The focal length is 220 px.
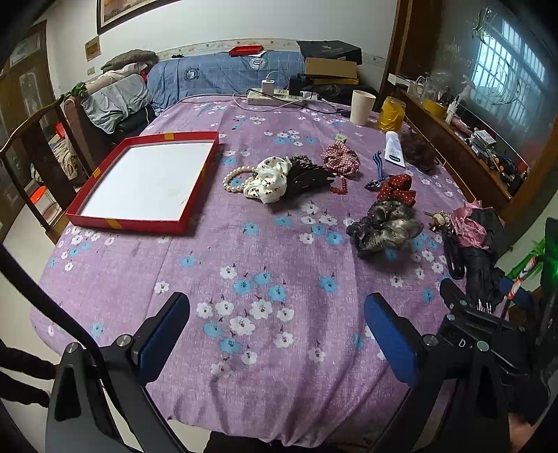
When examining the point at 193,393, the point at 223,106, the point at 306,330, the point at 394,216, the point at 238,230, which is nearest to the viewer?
the point at 193,393

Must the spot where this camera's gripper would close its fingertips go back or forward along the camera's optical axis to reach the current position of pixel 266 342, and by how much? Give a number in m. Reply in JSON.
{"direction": "forward", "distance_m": 0.080}

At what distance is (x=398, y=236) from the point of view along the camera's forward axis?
230 millimetres

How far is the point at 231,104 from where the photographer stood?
61.9 cm

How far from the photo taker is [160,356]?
72 millimetres

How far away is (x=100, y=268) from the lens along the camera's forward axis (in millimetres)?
239

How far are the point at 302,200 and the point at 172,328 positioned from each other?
29.3 centimetres

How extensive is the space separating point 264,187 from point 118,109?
170.5cm

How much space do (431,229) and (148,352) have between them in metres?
0.435

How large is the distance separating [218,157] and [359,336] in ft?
1.321

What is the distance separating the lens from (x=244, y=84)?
1380mm

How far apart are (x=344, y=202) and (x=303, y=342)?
239mm

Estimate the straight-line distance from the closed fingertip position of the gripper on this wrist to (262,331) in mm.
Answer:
115

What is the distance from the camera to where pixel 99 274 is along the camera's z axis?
0.232 meters

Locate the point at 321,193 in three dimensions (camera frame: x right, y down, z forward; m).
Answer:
(0.075, -0.068, 0.362)

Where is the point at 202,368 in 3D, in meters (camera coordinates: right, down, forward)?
(-0.079, 0.141, 0.183)

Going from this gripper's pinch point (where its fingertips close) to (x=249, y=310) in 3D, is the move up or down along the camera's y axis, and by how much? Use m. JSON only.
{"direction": "down", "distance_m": 0.053}

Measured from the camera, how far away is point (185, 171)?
0.374m

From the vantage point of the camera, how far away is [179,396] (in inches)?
6.23

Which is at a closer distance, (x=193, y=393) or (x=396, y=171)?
(x=193, y=393)

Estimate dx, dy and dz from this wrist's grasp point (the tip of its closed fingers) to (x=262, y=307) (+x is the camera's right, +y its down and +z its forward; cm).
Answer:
(-1.7, 5.0, 10.5)

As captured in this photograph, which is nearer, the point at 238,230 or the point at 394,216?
the point at 394,216

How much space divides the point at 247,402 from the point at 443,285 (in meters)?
0.220

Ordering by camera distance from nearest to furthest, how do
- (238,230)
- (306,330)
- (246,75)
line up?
(306,330), (238,230), (246,75)

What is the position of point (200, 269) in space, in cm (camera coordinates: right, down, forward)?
(-9.9, 4.6, 25.9)

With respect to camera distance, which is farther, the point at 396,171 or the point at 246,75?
the point at 246,75

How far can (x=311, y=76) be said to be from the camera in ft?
3.736
